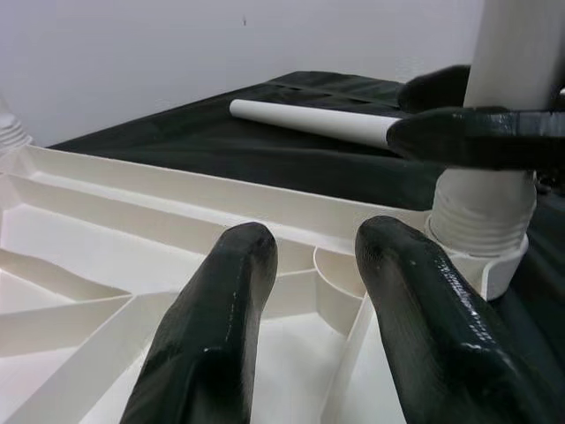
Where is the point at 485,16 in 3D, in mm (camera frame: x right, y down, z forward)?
(87, -86, 155)

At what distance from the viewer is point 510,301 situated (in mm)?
216

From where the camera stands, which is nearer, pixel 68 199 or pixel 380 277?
pixel 380 277

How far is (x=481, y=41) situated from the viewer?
15.8 centimetres

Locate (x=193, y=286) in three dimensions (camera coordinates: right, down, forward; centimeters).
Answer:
(-1.7, 1.4, 6.7)

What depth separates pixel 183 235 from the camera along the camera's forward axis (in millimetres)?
265

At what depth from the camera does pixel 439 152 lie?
154 millimetres

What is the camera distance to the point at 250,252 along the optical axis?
3.12 inches

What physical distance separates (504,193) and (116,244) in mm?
267

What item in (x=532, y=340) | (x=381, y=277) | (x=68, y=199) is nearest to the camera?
(x=381, y=277)

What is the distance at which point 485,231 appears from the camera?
195 mm

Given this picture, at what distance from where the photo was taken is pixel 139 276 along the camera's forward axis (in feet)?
0.779

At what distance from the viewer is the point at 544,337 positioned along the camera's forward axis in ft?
0.644

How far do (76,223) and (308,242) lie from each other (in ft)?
0.701

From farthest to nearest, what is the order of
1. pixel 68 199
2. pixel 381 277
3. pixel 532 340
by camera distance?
pixel 68 199
pixel 532 340
pixel 381 277

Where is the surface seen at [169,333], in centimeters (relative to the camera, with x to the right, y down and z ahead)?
(-2.0, 2.0, 6.0)

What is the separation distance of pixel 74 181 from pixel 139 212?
0.369 ft

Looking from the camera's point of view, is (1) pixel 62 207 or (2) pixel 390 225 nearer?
(2) pixel 390 225

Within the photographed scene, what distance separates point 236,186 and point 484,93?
0.170 m

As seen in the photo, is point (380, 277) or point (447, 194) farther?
point (447, 194)

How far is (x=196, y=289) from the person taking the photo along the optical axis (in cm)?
6.6

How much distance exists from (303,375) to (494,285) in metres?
0.121
